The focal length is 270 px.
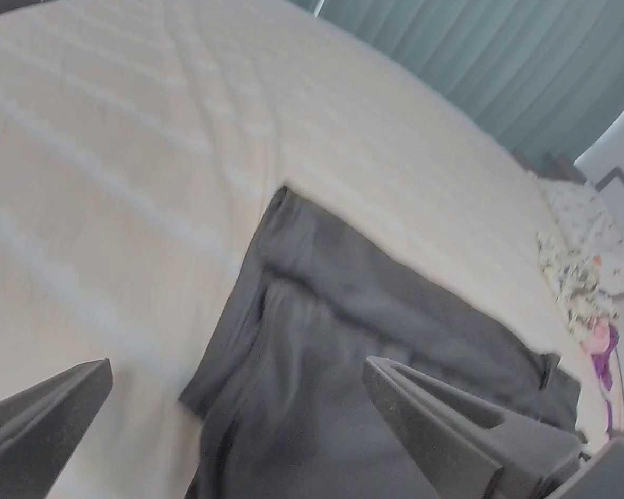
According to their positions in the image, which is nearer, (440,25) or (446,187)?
(446,187)

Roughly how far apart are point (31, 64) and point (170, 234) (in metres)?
0.282

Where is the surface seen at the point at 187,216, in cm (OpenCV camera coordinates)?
(-8.6, -2.3, 17.6)

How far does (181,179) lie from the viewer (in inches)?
7.45

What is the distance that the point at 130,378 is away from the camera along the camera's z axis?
111 millimetres

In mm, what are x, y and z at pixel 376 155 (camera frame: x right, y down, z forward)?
(93, -129, 379)

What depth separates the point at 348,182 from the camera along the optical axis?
304 millimetres

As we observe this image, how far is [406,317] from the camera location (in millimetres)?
229

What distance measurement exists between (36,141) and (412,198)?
1.353ft

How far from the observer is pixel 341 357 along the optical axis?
167 millimetres

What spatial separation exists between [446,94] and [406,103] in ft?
3.335

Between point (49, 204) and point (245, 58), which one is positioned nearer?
point (49, 204)

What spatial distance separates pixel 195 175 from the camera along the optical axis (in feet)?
0.648

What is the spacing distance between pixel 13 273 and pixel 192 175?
14.5 cm

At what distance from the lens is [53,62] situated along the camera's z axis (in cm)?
17.4

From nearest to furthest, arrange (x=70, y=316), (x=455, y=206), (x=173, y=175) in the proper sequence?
(x=70, y=316) < (x=173, y=175) < (x=455, y=206)

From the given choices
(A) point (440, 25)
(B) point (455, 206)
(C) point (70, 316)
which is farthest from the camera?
(A) point (440, 25)

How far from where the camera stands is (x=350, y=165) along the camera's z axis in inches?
12.79

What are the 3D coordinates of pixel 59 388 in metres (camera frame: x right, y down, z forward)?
(-0.068, 0.043, 0.052)

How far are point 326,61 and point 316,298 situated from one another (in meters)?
0.581

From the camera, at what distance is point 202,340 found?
0.142 meters

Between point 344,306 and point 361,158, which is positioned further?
point 361,158

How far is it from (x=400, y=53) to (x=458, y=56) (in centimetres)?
31.4
